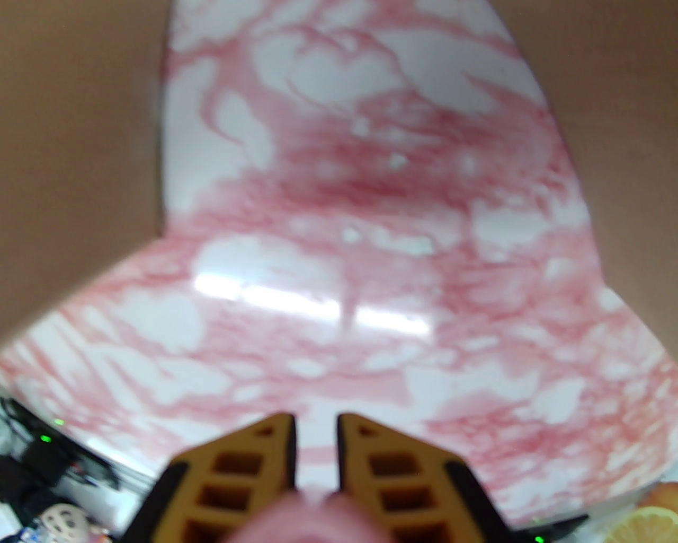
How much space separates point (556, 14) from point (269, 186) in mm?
131

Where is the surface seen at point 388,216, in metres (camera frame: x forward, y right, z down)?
(0.143, 0.029, -0.016)

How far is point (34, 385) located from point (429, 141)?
1.365ft

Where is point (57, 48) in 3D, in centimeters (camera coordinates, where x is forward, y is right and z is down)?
(6.4, -7.5, -5.9)

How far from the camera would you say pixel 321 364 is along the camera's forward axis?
0.579 ft

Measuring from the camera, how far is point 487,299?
0.493 ft

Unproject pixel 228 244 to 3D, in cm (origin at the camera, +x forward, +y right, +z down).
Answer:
(15.9, -4.1, -0.5)

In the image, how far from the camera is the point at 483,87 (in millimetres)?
117

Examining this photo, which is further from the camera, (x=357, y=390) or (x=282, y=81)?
(x=357, y=390)

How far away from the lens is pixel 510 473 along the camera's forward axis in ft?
0.65

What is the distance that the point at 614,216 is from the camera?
9.7cm

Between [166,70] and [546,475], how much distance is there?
15.09 inches

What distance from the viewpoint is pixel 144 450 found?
0.810ft

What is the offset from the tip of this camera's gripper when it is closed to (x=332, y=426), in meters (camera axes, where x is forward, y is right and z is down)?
(0.103, 0.007, 0.054)

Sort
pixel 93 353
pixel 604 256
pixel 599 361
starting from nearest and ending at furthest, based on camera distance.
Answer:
pixel 604 256, pixel 599 361, pixel 93 353

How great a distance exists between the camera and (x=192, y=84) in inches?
5.26

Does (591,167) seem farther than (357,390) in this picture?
No

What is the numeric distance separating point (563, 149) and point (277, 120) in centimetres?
12.5

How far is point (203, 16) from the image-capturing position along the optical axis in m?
0.12

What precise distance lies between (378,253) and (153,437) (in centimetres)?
23.5

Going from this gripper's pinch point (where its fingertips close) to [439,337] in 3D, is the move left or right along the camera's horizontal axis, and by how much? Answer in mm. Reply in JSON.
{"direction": "right", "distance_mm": 57}

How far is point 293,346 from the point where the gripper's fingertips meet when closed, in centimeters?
8.6

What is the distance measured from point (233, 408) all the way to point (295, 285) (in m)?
0.10

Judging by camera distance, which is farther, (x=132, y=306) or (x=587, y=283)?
(x=132, y=306)

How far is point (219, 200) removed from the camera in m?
0.15

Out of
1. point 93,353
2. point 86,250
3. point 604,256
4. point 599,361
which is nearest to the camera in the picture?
point 86,250

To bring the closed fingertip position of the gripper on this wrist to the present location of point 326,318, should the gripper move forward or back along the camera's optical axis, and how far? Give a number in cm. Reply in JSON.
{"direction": "forward", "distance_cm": 7.6}
